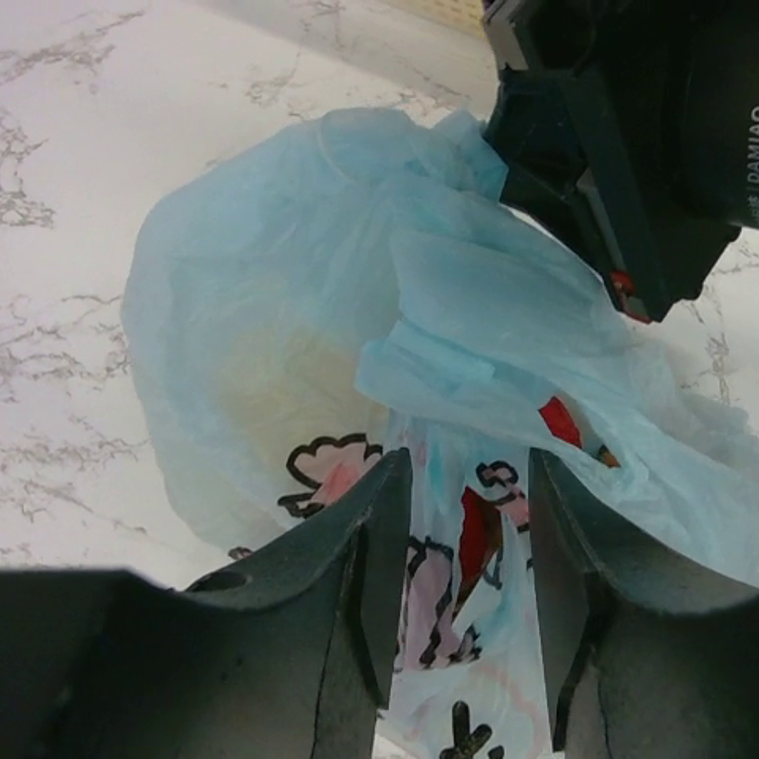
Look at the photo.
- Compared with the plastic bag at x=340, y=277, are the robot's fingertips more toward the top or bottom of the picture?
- bottom
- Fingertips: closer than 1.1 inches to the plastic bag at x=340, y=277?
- no
